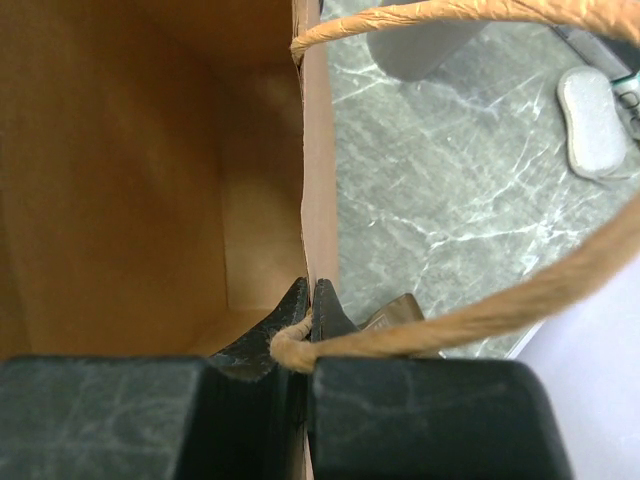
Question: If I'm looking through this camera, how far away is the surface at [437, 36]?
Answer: 0.391 meters

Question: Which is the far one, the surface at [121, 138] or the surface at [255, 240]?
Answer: The surface at [255, 240]

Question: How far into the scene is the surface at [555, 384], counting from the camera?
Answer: 0.497 meters

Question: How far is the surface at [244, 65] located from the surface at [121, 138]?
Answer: 0.153 meters

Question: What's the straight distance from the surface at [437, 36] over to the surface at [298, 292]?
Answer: 0.365 meters

